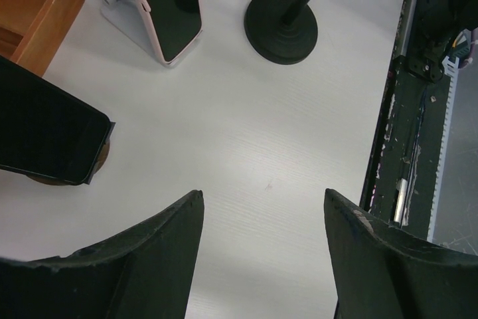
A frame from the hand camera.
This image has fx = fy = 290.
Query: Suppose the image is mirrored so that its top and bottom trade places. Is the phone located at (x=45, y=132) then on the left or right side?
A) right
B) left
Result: B
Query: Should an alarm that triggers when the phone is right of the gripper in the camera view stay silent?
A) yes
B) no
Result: A
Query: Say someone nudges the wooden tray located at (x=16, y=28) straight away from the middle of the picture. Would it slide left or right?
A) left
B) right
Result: A
